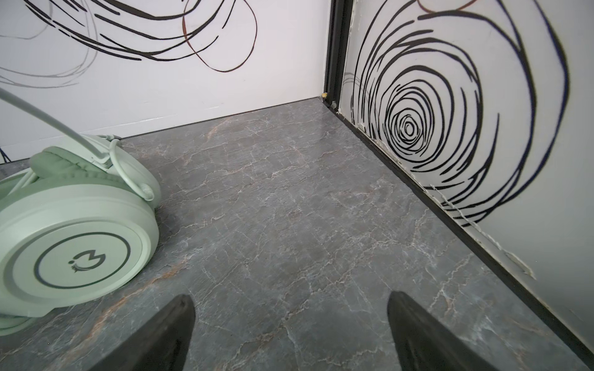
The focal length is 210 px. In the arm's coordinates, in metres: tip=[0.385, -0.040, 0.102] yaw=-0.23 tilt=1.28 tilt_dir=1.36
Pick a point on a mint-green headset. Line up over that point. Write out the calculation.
Mint-green headset: at (73, 254)
Where the gripper would land: (294, 349)
Error right in the picture ≈ -0.158 m
Error up in the picture ≈ 0.044 m
Picture right, in the arm's axes = (cos(yaw), sin(yaw)) = (cos(-0.23), sin(-0.23)) = (0.974, -0.228)
Picture up, in the arm's axes = (-sin(yaw), cos(yaw)) = (0.228, 0.974)
Move = error right * picture right + error up * picture up = -0.158 * (0.974, -0.228) + 0.044 * (0.228, 0.974) = (-0.144, 0.079) m
Target = tip + move = (0.385, -0.040) + (-0.144, 0.079) = (0.241, 0.039) m
Distance to move = sqrt((-0.144)^2 + 0.079^2) = 0.164 m
Lined up to begin with (within 0.02 m)? 0.164 >= 0.02, so no
